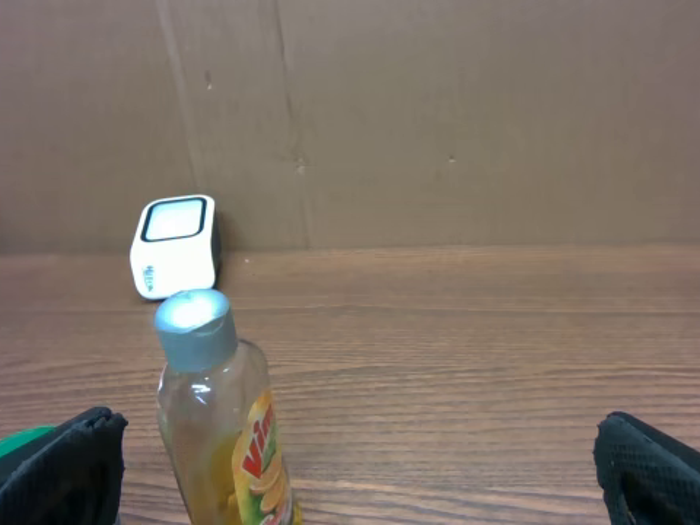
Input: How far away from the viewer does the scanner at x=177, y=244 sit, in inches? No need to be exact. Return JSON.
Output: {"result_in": 21}
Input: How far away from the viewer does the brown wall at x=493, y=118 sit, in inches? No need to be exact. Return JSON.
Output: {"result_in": 21}
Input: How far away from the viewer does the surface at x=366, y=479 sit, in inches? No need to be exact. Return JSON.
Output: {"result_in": 12}
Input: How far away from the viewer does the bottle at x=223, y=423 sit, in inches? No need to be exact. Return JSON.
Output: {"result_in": 8}
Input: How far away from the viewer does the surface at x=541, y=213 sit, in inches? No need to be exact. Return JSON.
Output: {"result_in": 23}
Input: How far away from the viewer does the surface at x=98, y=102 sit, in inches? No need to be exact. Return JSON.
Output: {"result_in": 25}
